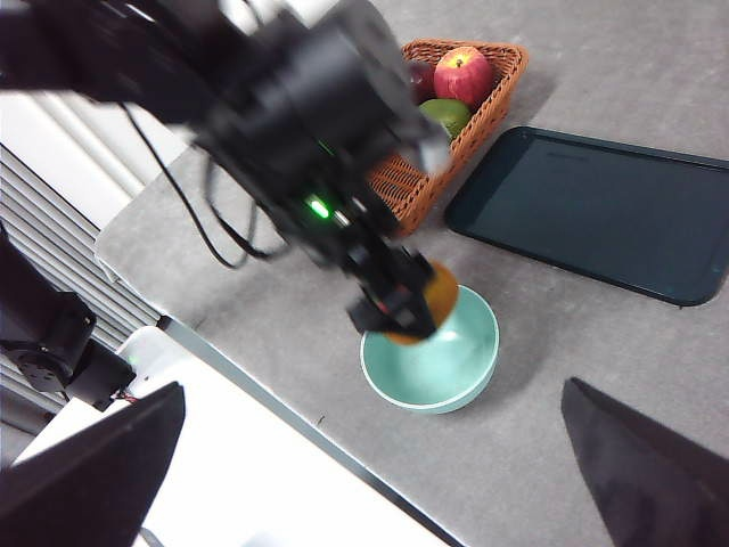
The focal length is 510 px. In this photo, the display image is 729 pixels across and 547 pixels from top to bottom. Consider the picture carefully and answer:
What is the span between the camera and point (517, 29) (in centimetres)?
73.5

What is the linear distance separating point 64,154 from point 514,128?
121.2cm

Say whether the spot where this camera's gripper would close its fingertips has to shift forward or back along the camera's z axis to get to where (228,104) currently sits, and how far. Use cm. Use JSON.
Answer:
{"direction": "forward", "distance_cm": 14.0}

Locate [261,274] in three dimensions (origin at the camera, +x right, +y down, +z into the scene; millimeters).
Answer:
(-138, 2, 632)

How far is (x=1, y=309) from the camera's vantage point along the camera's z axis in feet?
1.455

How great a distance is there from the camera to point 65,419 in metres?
0.598

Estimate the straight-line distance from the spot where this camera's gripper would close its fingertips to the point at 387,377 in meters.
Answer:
0.335

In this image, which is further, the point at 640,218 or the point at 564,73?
the point at 564,73

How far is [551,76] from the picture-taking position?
25.59 inches

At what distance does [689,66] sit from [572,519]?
50.4 centimetres

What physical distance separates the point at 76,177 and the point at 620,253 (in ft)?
4.541

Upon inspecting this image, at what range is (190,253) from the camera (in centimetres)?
70.6

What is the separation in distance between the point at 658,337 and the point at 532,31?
49.0 centimetres

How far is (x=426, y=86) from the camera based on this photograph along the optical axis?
629mm

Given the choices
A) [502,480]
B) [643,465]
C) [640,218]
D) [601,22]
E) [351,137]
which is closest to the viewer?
[643,465]

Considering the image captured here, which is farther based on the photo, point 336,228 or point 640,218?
point 640,218

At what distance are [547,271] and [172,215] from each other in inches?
21.71

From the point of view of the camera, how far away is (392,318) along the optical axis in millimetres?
342

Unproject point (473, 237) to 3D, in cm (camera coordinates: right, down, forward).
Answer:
(10.6, -3.7, 54.7)

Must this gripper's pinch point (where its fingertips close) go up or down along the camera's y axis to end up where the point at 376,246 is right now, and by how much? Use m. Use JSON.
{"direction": "up", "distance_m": 0.046}

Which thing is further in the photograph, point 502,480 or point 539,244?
point 539,244

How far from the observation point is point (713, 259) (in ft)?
1.435

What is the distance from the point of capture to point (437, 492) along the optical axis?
0.413m

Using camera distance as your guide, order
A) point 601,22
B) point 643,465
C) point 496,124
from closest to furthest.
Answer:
1. point 643,465
2. point 496,124
3. point 601,22

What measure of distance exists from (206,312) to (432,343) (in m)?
0.296

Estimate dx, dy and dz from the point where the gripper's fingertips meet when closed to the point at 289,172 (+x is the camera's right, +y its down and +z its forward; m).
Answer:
(-0.046, -0.084, 0.156)

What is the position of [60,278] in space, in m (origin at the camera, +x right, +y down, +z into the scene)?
(-0.886, 0.018, 1.464)
